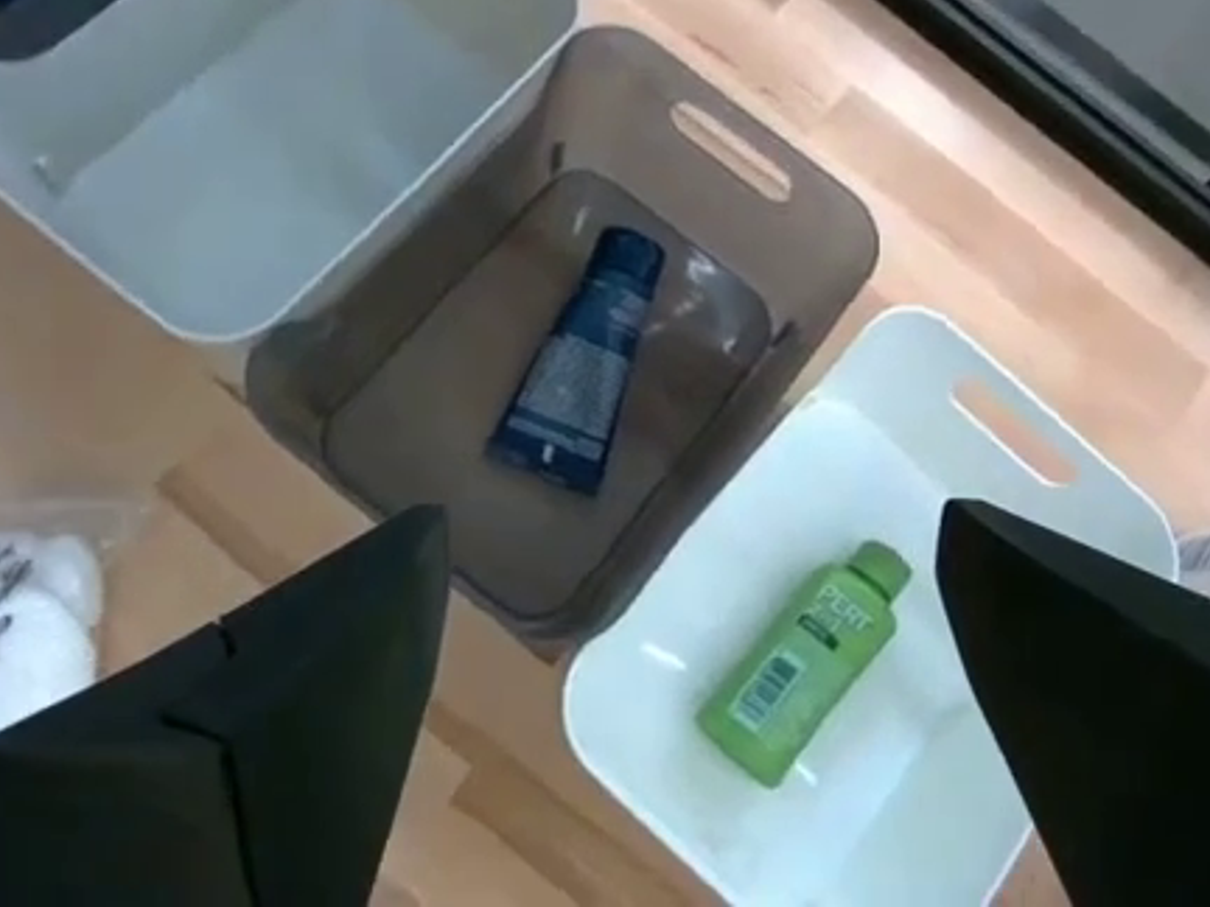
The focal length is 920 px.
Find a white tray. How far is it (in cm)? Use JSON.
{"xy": [892, 824], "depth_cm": 33.5}
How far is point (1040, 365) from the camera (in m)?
0.423
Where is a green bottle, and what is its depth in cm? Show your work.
Pixel: (760, 715)
Endpoints: (731, 757), (893, 549)
Apparent span = √((893 − 731)² + (757 − 549)²) = 264 px
Actual span ≈ 9.9 cm
Depth = focal length × actual span ÷ apparent span = 920 × 9.9 ÷ 264 = 34.5 cm
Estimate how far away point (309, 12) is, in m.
0.402
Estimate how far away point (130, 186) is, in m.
0.364
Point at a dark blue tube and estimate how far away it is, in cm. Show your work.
Pixel: (555, 429)
Endpoints: (540, 475), (638, 233)
Apparent span = √((638 − 540)² + (475 − 233)²) = 261 px
Actual span ≈ 10.3 cm
Depth = focal length × actual span ÷ apparent span = 920 × 10.3 ÷ 261 = 36.3 cm
